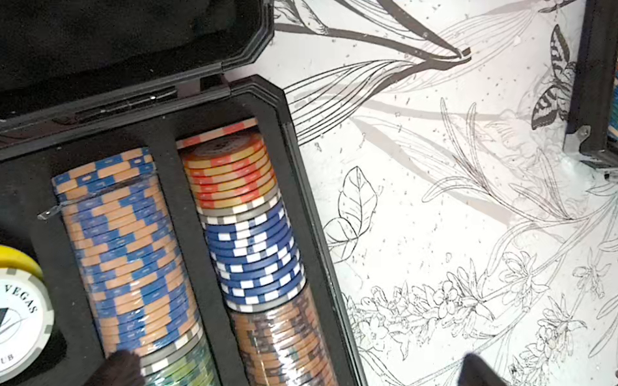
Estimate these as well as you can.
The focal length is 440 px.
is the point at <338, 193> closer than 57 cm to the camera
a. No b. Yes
b

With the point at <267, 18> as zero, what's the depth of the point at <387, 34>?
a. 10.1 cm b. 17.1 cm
a

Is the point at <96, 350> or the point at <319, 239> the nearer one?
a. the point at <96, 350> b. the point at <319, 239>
a

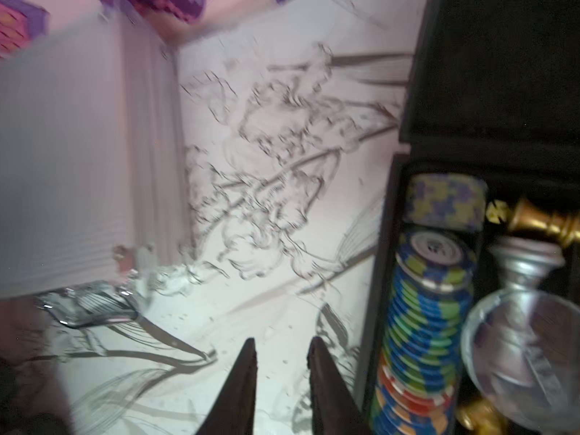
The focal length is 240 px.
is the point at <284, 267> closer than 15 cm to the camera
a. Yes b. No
b

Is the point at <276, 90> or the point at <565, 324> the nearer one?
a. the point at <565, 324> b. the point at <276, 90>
a

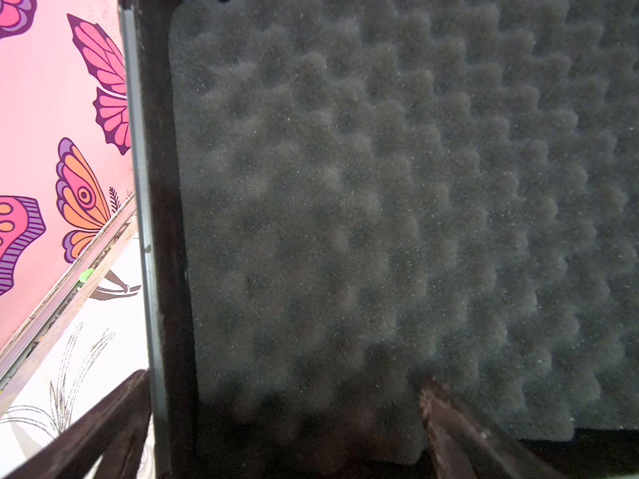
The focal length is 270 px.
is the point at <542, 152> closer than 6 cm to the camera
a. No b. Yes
a

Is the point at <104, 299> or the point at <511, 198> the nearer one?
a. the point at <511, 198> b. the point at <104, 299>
a

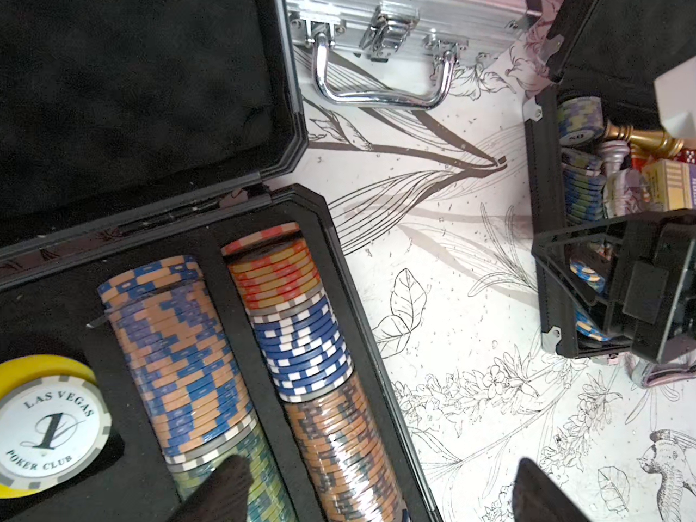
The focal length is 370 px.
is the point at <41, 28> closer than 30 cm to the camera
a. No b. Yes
b

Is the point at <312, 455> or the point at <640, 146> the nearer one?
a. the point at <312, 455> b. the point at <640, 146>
a

